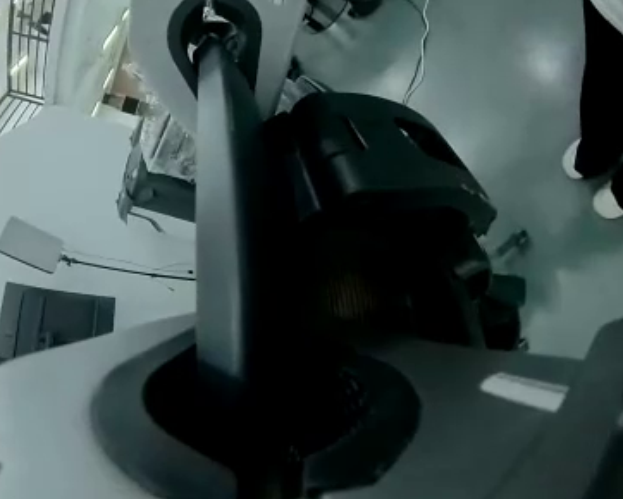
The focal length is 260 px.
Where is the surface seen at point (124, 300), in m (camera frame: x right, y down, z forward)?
(-1.181, 0.400, 1.454)

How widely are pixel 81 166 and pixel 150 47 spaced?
255.9 cm

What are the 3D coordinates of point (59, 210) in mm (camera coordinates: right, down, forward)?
(-1881, -175, 1383)

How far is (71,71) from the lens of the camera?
2387 mm

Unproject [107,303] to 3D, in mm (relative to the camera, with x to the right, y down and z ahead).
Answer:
(-1214, 411, 1325)

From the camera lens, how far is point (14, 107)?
2.181m

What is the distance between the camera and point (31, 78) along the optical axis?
223.3 centimetres

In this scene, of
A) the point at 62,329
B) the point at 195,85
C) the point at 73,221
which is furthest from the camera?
the point at 73,221

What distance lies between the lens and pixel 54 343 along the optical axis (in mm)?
1018

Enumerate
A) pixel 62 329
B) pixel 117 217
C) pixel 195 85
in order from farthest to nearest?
1. pixel 117 217
2. pixel 62 329
3. pixel 195 85

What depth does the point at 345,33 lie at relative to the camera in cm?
144.1

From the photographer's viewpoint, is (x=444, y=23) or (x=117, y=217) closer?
(x=444, y=23)

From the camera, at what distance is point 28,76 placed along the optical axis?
216.9 centimetres

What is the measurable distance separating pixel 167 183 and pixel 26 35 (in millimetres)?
4607

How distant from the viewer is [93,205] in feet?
5.238

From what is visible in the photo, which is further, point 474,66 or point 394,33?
point 394,33

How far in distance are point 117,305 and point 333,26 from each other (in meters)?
2.528

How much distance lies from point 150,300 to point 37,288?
0.732 meters

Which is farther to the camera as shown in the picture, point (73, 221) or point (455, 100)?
point (73, 221)

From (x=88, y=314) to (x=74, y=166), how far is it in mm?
1410

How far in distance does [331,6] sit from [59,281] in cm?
287.8

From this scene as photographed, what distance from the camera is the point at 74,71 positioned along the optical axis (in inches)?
99.48

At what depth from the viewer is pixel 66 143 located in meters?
1.612
